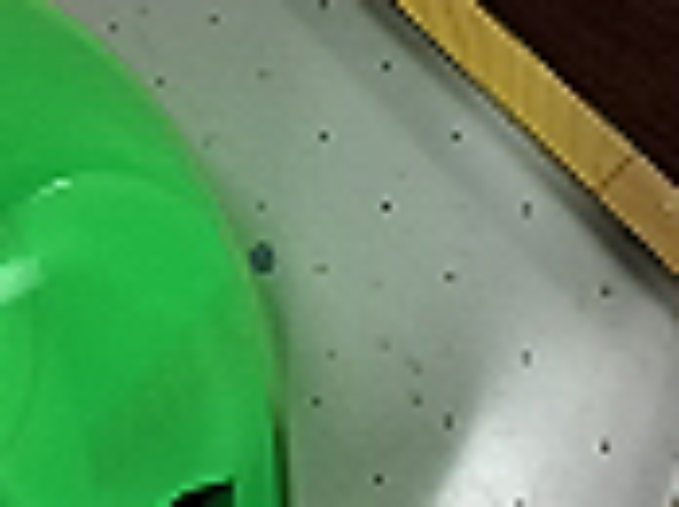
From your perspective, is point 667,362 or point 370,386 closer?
point 667,362

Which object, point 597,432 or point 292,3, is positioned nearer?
point 597,432

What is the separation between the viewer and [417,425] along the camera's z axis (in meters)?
0.181

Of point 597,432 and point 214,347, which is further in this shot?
point 214,347

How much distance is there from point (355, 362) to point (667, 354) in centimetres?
7.5

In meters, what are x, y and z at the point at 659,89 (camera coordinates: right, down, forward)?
(0.377, -0.194, 0.814)

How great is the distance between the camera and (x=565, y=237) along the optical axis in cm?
16.3

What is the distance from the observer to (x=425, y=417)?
0.180m

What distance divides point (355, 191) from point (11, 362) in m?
0.131

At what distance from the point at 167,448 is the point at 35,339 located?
58mm

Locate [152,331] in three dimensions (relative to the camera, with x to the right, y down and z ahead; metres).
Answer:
(-0.055, 0.023, 0.211)

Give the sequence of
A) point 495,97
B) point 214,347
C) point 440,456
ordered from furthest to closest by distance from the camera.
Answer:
point 214,347 > point 440,456 > point 495,97

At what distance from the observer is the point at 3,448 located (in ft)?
0.775

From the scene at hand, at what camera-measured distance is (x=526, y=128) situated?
155mm

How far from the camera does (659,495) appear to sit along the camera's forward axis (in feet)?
0.522

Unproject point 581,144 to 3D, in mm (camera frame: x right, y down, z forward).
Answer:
(51, -23, 146)

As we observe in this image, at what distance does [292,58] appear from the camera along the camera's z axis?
0.189 m

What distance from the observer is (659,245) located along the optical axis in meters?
0.142

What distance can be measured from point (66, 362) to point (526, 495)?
0.142m

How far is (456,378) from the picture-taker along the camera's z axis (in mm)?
176

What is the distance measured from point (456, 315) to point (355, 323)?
27 millimetres

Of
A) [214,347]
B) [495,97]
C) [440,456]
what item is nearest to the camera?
[495,97]

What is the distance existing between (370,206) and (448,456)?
0.066 m
